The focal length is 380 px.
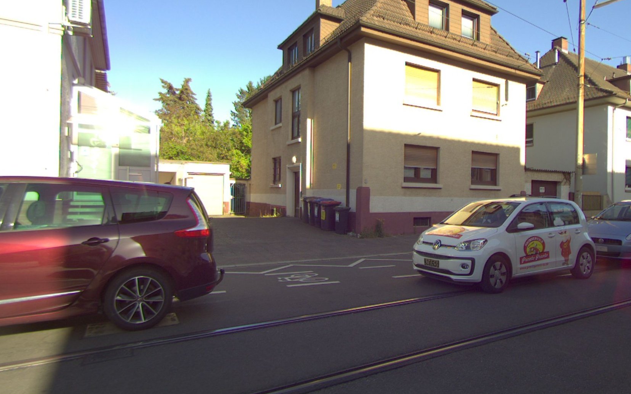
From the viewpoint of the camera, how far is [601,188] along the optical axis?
2042cm

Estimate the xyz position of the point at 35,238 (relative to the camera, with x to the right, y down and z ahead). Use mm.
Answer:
(-2702, 383, 3827)

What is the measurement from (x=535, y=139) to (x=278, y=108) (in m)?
17.0

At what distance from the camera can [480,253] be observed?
18.4 feet

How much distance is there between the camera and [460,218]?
647 cm

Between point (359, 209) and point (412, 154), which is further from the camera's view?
point (412, 154)

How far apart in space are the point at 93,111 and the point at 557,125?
2440cm

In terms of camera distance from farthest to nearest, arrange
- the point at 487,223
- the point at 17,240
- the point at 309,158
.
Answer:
the point at 309,158 → the point at 487,223 → the point at 17,240

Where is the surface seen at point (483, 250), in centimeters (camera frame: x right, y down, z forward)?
(257, 79, 563)

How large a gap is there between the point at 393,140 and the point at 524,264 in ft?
26.7

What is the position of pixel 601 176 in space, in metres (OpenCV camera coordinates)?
(16.26, -1.11, 20.39)

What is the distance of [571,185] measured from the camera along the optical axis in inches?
730

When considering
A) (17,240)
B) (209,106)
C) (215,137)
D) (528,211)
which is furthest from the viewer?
(209,106)

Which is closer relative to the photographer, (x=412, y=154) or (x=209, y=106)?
(x=412, y=154)

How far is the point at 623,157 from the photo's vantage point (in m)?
21.3

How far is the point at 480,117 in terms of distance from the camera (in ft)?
51.1

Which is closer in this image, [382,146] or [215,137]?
[382,146]

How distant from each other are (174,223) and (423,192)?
37.6ft

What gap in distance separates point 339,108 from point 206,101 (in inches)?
2103

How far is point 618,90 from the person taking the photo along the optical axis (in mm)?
19490

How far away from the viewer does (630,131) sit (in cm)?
2187

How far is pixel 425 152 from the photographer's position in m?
14.5

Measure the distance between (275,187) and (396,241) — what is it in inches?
358
